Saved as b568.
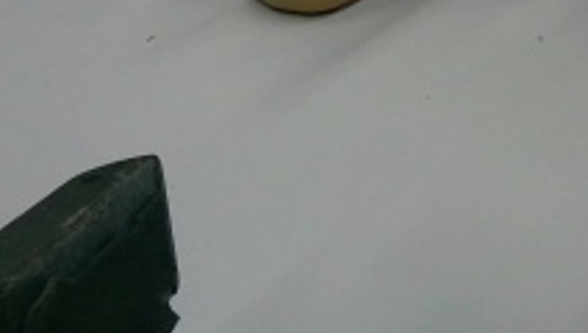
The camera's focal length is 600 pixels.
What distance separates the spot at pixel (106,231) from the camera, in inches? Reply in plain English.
It's about 3.3 in away.
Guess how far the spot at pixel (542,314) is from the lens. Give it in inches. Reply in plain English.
5.7 in from the camera.
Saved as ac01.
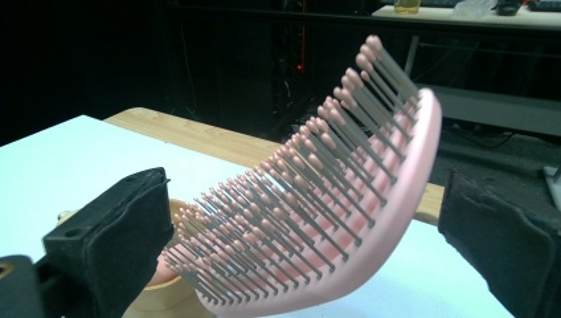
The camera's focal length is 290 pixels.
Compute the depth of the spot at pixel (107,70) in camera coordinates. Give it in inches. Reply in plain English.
Its depth is about 45.9 in.
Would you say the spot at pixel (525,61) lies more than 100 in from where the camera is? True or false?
false
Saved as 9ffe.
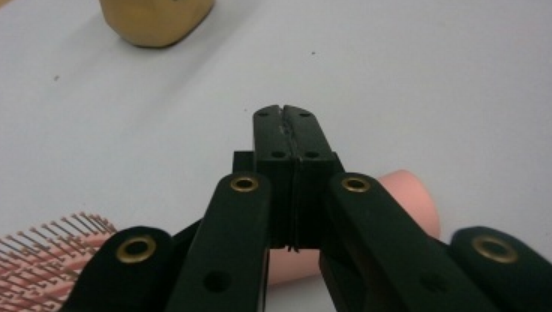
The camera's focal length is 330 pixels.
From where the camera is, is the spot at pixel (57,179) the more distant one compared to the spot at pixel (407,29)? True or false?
false
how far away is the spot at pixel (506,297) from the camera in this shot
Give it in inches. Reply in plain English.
Roughly 2.1 in from the viewpoint.
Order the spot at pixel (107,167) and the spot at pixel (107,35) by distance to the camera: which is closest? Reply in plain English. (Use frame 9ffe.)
Should be the spot at pixel (107,167).
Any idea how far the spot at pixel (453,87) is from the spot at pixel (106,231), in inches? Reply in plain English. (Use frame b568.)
About 6.9 in, straight-line.
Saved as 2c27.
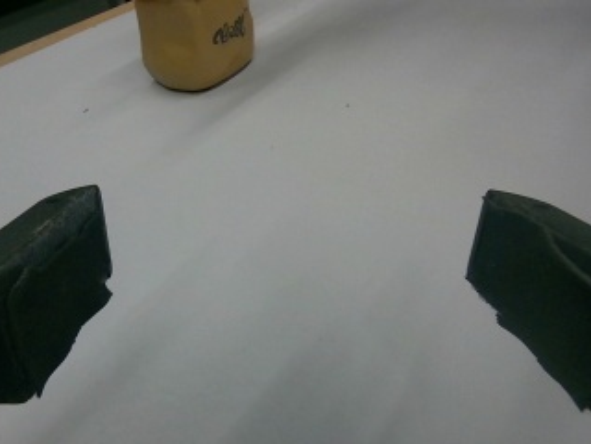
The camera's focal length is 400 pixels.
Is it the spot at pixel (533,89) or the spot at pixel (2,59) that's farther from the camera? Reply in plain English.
I'd go with the spot at pixel (2,59).
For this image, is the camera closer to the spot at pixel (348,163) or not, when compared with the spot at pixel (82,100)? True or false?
true
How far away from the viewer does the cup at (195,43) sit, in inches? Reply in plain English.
The cup at (195,43) sits about 10.0 in away.
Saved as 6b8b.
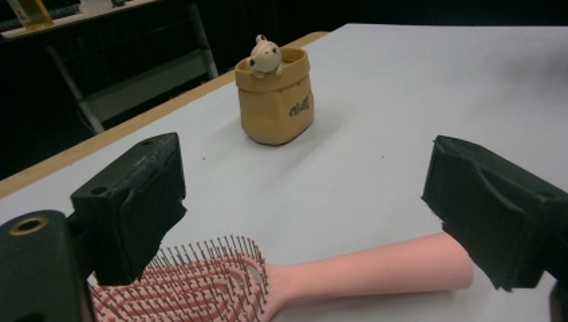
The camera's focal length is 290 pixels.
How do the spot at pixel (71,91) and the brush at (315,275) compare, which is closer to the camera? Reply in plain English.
Looks like the brush at (315,275).
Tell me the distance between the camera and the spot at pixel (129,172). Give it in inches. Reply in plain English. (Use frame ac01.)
Estimated at 14.1 in.
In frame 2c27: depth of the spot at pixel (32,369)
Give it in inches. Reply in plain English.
About 2.6 in.
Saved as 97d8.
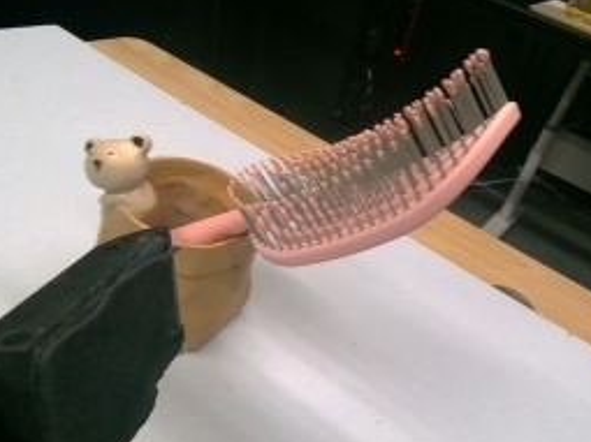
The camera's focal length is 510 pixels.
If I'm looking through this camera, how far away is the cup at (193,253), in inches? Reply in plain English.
About 9.4 in from the camera.
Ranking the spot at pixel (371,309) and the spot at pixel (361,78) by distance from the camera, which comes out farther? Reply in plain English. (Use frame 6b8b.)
The spot at pixel (361,78) is the farther one.
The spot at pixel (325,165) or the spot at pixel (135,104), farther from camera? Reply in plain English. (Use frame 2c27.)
The spot at pixel (135,104) lies farther out.
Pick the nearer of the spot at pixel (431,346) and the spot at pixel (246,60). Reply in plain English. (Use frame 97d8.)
That would be the spot at pixel (431,346).
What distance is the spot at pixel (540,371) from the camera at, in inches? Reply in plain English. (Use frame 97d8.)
Somewhere near 12.3 in.
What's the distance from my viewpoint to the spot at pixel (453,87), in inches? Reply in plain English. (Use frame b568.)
It's roughly 9.1 in from the lens.
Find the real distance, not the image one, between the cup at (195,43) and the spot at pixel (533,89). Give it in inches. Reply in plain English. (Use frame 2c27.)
It comes to 8.4 in.
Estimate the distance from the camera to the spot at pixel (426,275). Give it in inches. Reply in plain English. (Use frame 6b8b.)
It's roughly 5.9 in from the lens.
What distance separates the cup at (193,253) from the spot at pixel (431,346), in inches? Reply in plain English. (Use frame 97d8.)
~6.6 in
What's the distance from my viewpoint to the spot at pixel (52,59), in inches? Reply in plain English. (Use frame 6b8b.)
Approximately 50.1 in.
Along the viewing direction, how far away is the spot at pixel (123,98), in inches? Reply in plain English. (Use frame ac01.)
It's about 49.4 in away.
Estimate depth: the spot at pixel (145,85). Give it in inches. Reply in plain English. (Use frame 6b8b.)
The camera is 64.5 in from the spot at pixel (145,85).
